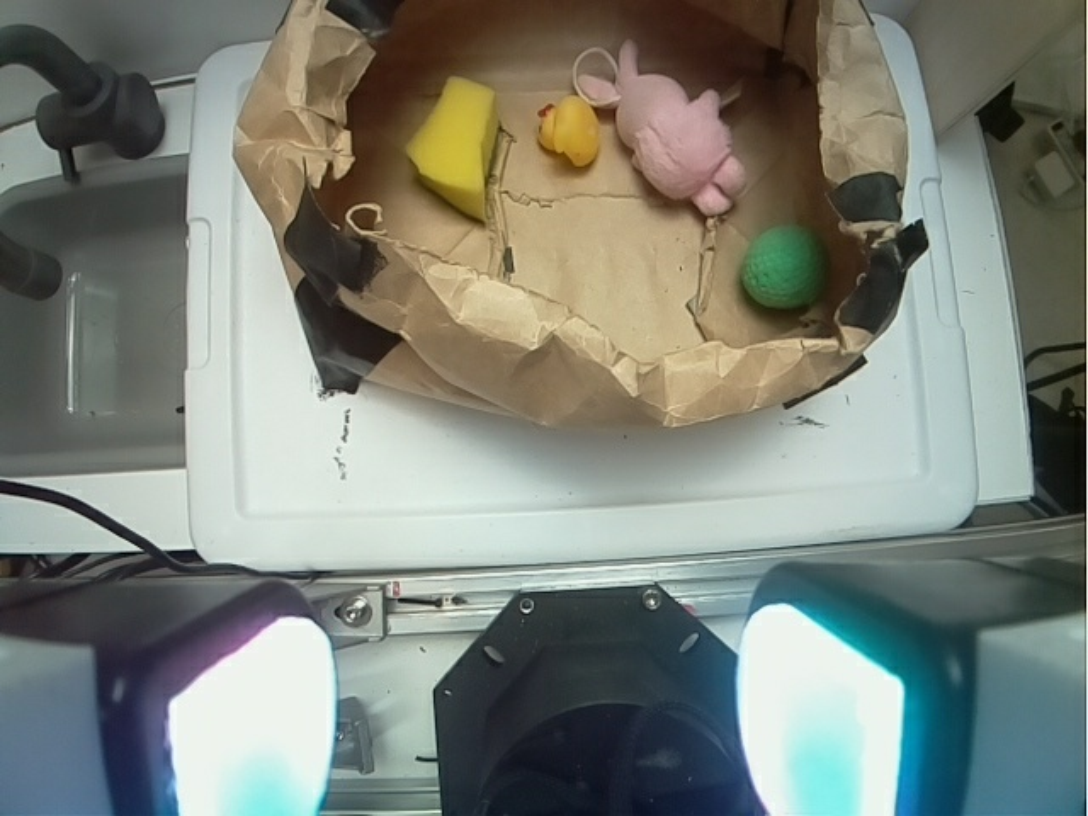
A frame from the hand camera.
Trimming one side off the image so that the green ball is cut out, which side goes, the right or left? Right
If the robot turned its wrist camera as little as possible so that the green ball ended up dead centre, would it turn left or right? Right
